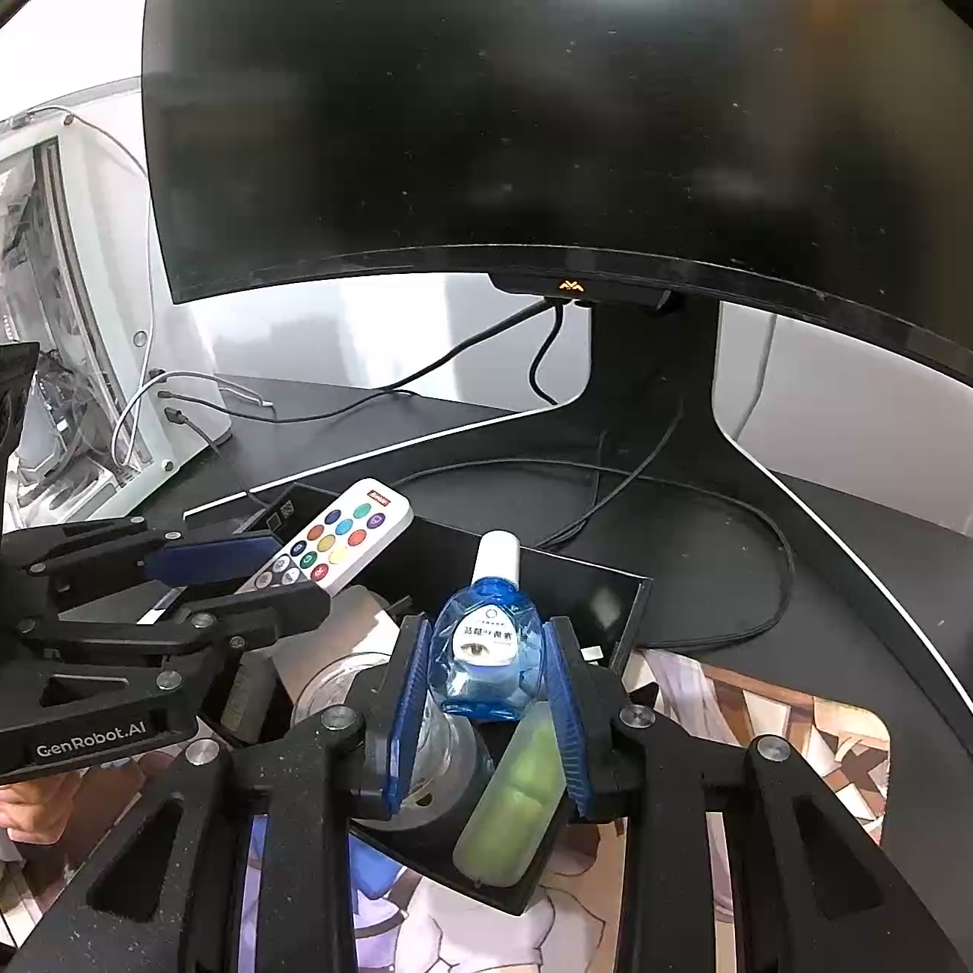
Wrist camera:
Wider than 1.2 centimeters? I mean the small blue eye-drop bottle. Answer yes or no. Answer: Yes.
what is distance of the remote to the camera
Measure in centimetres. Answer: I'd estimate 17.5 centimeters.
